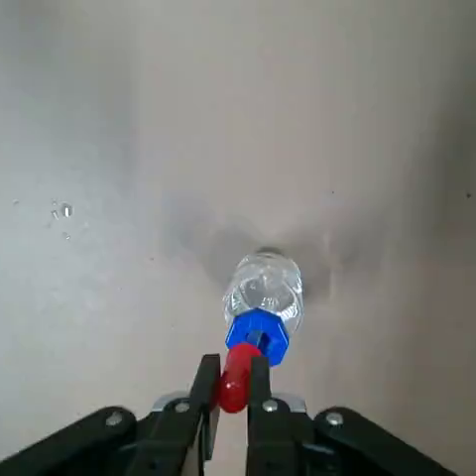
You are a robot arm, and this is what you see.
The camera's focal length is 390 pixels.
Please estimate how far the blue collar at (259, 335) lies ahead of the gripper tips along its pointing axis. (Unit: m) 0.059
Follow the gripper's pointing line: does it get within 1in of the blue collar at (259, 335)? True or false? true
